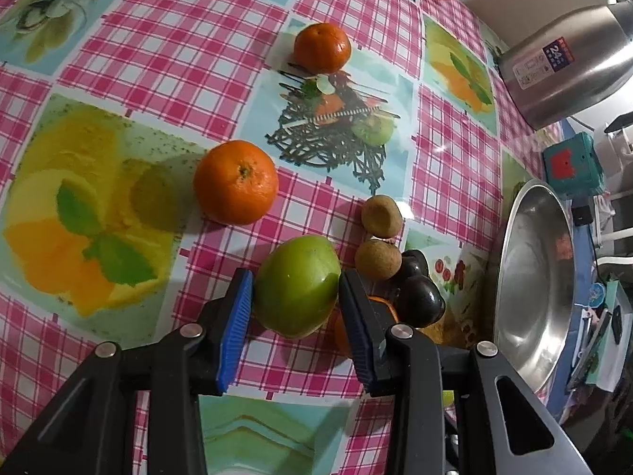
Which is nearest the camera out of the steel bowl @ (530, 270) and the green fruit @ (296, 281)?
the green fruit
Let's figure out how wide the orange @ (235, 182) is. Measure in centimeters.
~3.8cm
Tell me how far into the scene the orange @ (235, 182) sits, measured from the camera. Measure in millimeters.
~122mm
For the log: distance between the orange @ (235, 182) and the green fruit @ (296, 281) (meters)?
~0.048m
